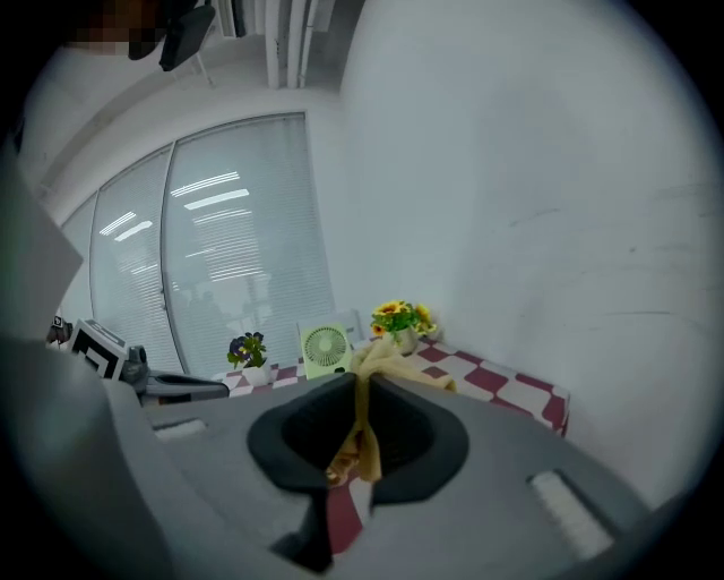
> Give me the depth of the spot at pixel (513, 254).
26.2 centimetres
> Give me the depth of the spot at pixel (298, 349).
97.9 centimetres
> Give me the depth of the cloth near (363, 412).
10.0 centimetres
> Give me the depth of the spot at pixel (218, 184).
80.0 centimetres
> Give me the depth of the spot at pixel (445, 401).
6.4 centimetres
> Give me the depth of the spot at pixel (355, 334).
102.1 centimetres
